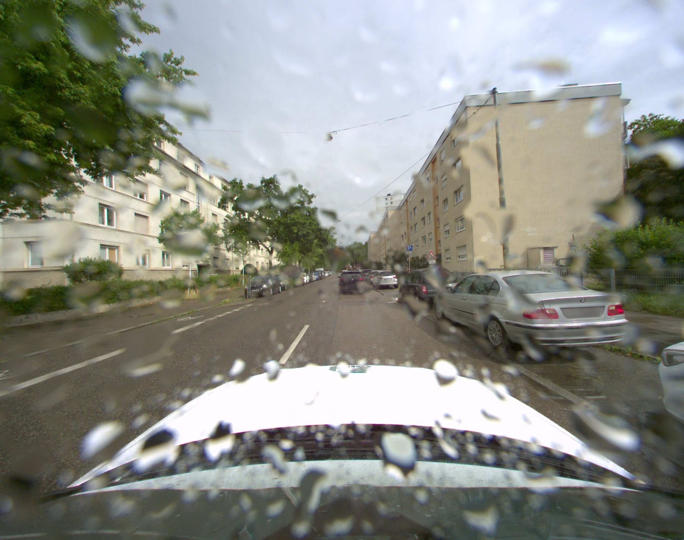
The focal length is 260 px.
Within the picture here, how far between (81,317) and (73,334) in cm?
427

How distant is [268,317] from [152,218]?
2300 centimetres

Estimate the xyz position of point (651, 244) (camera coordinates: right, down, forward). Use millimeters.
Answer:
(10055, -773, 8448)

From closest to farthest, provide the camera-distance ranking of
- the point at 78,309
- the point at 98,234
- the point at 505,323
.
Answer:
the point at 505,323 → the point at 78,309 → the point at 98,234

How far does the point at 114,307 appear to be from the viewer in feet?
38.8

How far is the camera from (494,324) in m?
4.73

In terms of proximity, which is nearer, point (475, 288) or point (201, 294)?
point (475, 288)

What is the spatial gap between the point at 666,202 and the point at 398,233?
42527 mm

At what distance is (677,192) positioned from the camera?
63.6 feet

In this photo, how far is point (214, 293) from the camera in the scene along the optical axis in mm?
20833

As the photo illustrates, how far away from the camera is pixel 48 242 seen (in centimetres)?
1634

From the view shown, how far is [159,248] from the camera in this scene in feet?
81.5

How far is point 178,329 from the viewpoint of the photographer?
708 cm

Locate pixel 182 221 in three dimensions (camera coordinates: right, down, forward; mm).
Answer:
(-10233, -2897, 15965)

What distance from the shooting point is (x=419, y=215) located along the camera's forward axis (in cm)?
4060

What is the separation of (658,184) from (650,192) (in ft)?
1.98

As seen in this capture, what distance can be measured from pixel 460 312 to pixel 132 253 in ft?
85.2

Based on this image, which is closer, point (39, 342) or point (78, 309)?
point (39, 342)

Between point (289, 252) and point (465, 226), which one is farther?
point (289, 252)

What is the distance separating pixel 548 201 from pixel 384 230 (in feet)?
163

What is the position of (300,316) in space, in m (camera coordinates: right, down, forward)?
(-1.53, 1.56, 8.42)

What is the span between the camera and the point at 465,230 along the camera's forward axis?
23320mm

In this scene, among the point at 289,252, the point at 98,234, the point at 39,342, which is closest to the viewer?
the point at 39,342
